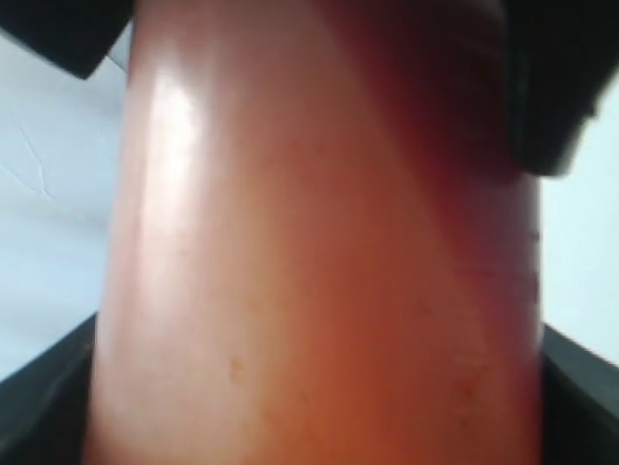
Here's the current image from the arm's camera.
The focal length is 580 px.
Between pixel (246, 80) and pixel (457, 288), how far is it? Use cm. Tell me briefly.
A straight line from pixel (457, 288) to pixel (246, 80) would be 4.1 centimetres long.
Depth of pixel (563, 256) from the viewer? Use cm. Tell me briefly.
The camera is separated from pixel (563, 256) by 36.4 centimetres.
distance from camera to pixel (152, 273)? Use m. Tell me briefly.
Relative to the camera, pixel (152, 273) sits at a depth of 0.082 metres.
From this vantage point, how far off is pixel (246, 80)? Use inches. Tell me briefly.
The distance between the lens and pixel (246, 80) is 3.1 inches.
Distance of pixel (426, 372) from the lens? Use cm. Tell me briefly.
Pixel (426, 372) is at a depth of 7.9 centimetres.
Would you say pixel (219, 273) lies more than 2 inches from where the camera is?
Yes
